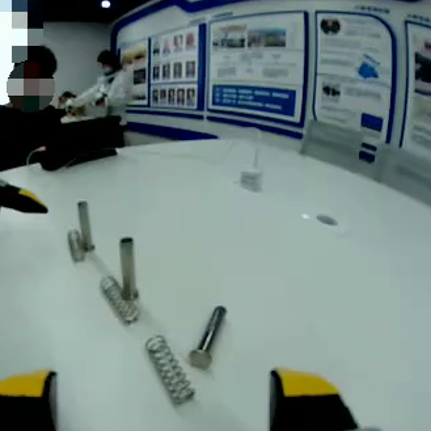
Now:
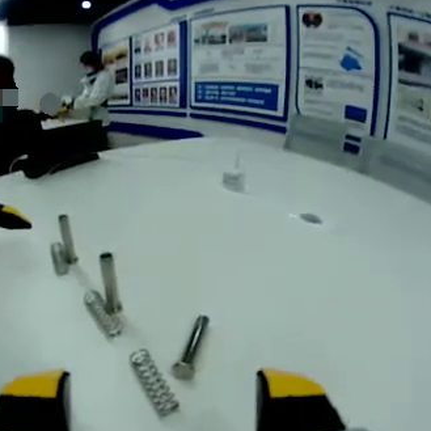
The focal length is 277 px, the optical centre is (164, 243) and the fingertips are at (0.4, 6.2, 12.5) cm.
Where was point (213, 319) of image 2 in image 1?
[230, 310]
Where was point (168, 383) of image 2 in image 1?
[184, 370]
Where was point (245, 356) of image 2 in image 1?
[261, 348]
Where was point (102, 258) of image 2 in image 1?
[122, 243]
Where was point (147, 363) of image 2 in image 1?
[163, 350]
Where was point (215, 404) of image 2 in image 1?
[231, 393]
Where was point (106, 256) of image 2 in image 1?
[127, 240]
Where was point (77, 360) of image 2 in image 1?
[90, 347]
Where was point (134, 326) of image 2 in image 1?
[150, 314]
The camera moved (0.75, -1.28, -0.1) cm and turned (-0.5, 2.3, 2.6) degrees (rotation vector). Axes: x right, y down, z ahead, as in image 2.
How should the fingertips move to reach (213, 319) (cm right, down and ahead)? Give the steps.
In image 1: (230, 310)
Lens distortion: small
Corrected for the turn = (230, 310) rotated by (0.5, -2.3, -2.6) degrees = (221, 304)
Parallax in y = 304 - 319 = -15 px
Pixels from centre = 304 - 243 = 61 px
Depth = (focal length * move down - pixels from centre * move ahead) / parallax = (277 * (-1.28) - 61 * (-0.1)) / (-15) = (-354.56 - (-6.1)) / (-15) = -348.46 / (-15) = 23.2 cm
Right of the camera ~ 4.3 cm
Down from the camera ~ 6.6 cm
Offset = (right, down, depth) - fingertips = (4.3, 6.6, 23.2) - (0.4, 6.2, 12.5) = (3.9, 0.4, 10.7) cm
Would closing now pinch that exact spot? no
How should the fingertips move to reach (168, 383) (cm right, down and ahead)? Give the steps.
In image 1: (184, 370)
Lens distortion: too large to triangulate
Depth ~ 18.1 cm
Right of the camera ~ 0.3 cm
Down from the camera ~ 10.0 cm
Offset = (right, down, depth) - fingertips = (0.3, 10.0, 18.1) - (0.4, 6.2, 12.5) = (-0.1, 3.8, 5.6) cm
Would closing now pinch that exact spot? no
